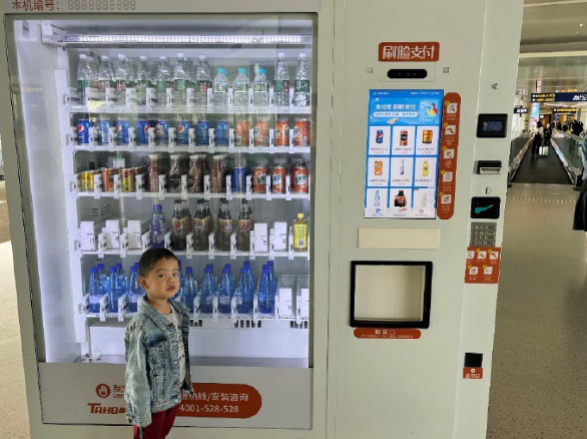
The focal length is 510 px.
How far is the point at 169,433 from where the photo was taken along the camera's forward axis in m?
2.46

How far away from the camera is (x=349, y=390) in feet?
7.84

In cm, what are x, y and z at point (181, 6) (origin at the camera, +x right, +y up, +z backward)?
(-45, 86, -206)

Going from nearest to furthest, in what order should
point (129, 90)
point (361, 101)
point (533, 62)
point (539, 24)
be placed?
point (361, 101) → point (129, 90) → point (539, 24) → point (533, 62)

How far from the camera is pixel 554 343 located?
3878mm

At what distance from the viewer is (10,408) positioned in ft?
9.81

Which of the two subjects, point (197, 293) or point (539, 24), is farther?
point (539, 24)

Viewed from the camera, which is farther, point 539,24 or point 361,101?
point 539,24

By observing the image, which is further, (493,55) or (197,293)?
(197,293)

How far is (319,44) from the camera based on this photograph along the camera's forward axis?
2077 mm

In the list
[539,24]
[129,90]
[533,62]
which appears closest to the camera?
[129,90]

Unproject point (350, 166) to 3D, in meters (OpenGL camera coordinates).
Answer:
(0.24, 0.22, -2.18)

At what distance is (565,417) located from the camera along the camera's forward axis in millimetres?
2929

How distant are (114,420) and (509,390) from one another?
234 centimetres

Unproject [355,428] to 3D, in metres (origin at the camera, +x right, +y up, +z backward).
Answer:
(0.29, -0.99, -2.44)

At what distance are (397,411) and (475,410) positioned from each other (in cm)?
39

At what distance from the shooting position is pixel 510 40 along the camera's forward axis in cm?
211

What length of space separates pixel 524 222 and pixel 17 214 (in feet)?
25.5

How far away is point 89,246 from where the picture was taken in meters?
2.67

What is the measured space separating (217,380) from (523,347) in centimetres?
249

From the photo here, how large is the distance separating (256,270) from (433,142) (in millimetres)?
1282

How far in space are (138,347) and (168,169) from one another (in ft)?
3.49

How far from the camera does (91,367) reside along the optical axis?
7.95 ft
